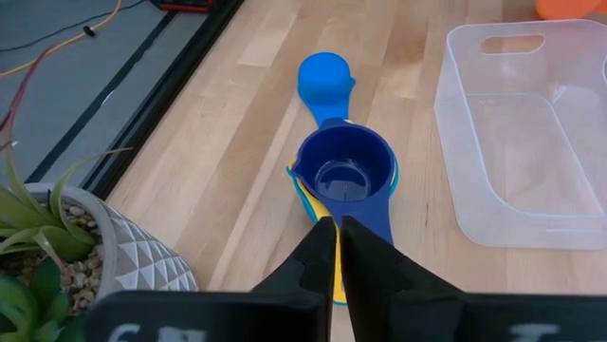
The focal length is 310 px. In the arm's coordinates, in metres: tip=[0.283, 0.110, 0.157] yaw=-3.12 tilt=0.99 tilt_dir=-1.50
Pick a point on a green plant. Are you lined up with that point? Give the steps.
Green plant: pixel (34, 303)
Spot straight below the gripper: (336, 321)
Error right in the image ≈ -0.132 m
Error up in the image ≈ -0.016 m, after correcting for the viewing angle (in raw pixels, the point is above the landing spot)
Image right, in the arm's axes = (cos(yaw), sin(yaw)) = (cos(-3.12), sin(-3.12)) = (-1.000, -0.022)
Image up, in the arm's axes = (-sin(yaw), cos(yaw)) = (0.022, -1.000)
Move = error right * image right + error up * image up = -0.132 * (-1.000, -0.022) + (-0.016) * (0.022, -1.000) = (0.132, 0.019) m
Target = tip + move = (0.283, 0.110) + (0.132, 0.019) = (0.415, 0.129) m
Distance to move = sqrt(0.132^2 + 0.019^2) = 0.133 m
Lined up (within 0.02 m)? 0.133 >= 0.02, so no
